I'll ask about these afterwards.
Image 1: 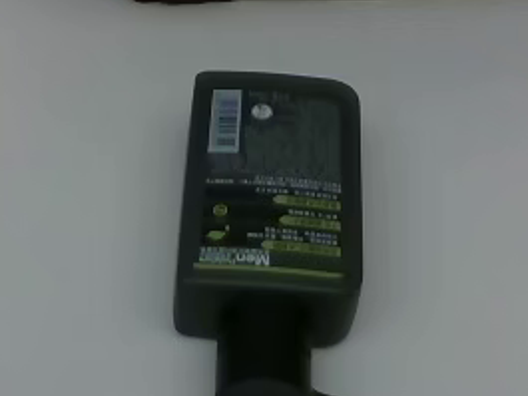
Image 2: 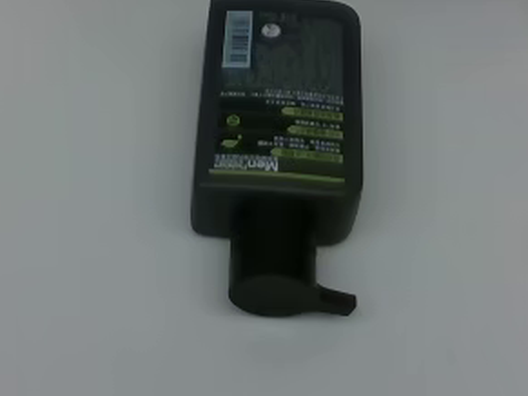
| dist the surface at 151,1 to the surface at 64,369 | 0.185 meters |
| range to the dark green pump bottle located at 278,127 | 0.417 meters |
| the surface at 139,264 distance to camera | 0.420 meters |
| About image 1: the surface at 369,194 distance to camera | 0.477 meters |
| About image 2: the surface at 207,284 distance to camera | 0.418 meters |
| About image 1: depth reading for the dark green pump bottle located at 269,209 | 0.420 meters |
